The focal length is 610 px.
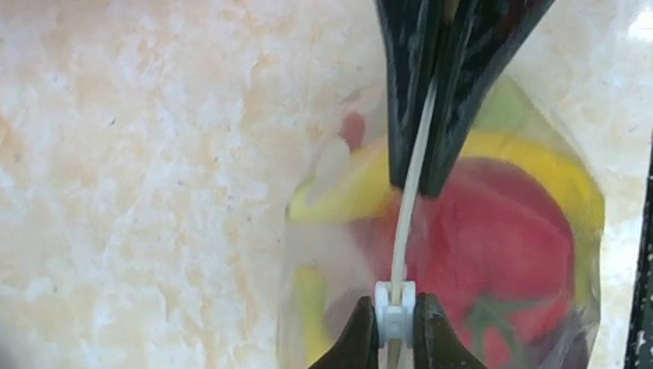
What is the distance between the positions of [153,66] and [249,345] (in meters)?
0.20

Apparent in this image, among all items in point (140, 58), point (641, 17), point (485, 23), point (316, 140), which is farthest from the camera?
point (140, 58)

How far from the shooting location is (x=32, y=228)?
0.47 metres

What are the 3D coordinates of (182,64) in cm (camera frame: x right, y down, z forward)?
(-9.7, -8.1, 43.5)

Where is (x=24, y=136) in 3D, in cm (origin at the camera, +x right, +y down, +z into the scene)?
(-21.9, -3.4, 47.5)

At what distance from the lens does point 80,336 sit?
45.5 centimetres

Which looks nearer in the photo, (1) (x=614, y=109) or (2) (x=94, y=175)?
(1) (x=614, y=109)

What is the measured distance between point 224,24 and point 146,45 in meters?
0.06

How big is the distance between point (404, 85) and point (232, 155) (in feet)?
1.02

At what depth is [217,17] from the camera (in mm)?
428

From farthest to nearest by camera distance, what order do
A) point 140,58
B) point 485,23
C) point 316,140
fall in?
point 140,58
point 316,140
point 485,23

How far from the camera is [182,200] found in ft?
1.42

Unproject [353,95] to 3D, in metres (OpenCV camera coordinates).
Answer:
(0.018, -0.057, 0.395)

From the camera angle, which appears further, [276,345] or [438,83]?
[276,345]

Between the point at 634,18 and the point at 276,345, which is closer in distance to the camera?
the point at 634,18

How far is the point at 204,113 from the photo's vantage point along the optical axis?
429mm

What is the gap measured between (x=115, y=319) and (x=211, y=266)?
8.6 centimetres

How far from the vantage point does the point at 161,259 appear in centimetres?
43.6

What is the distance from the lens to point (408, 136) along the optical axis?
129 millimetres

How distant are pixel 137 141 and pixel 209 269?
10.3cm

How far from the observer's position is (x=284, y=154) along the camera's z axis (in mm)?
410

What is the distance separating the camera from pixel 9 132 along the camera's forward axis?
47.9cm

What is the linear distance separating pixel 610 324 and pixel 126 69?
36.6 cm
